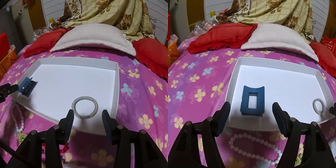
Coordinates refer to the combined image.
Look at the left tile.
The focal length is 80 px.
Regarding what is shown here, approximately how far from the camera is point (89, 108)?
17.4 centimetres

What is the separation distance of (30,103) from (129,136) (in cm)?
25.4

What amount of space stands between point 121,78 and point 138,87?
6.1cm

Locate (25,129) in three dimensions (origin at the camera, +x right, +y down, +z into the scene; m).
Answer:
(-0.163, 0.120, 0.147)

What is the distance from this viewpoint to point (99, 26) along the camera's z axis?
33.3 cm

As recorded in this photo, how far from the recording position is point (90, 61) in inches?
10.13

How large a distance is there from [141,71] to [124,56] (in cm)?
10.3

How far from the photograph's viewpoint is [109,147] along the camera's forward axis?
11.4 centimetres

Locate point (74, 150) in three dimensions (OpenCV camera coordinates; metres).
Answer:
(-0.021, 0.132, 0.117)

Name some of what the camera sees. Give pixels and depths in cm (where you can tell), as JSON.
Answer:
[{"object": "orange basket", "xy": [2, 67]}, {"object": "grey pillow", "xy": [93, 37], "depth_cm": 30.9}, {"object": "thin white ring", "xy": [74, 49]}, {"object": "silver braided bracelet", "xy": [84, 108]}]

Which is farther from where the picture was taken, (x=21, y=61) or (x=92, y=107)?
(x=21, y=61)

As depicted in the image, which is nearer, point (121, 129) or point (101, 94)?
point (121, 129)

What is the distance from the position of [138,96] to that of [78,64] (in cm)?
21.8

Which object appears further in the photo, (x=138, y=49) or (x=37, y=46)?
(x=37, y=46)

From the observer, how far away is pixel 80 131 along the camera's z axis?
14.4cm

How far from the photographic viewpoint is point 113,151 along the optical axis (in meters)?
0.106

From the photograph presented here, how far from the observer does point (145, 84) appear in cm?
19.6

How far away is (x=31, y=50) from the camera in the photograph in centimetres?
45.6
